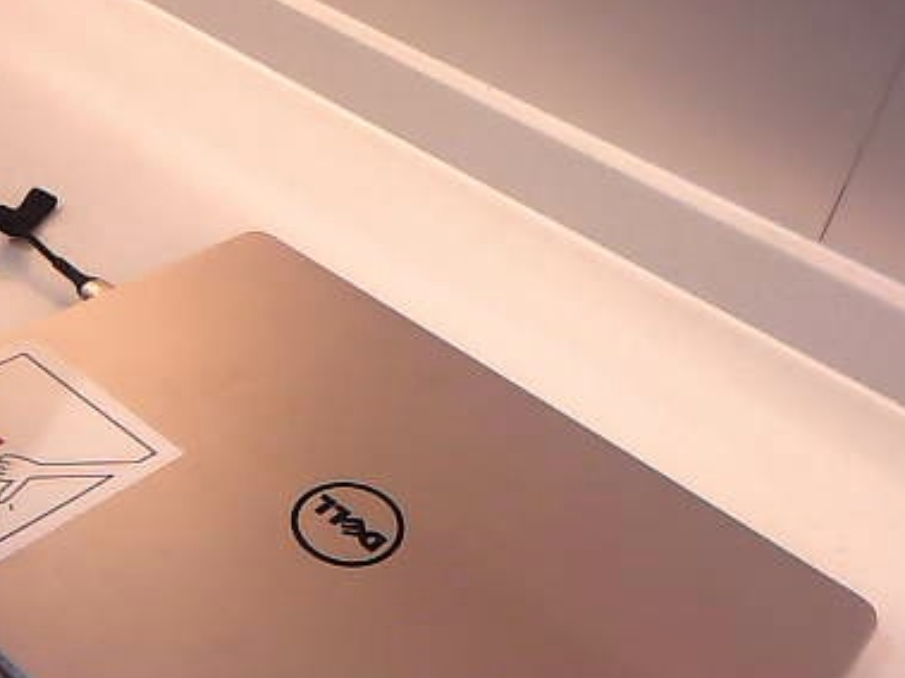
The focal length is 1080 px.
Q: Would the silver laptop at [230, 512] have to shift to the right or to the left to be centred horizontally in the shot?
A: right
Q: With the gripper fingers opening to 6.9 centimetres, is the round logo at [347, 524] narrow enough to fit between them? Answer yes or no.
A: Yes
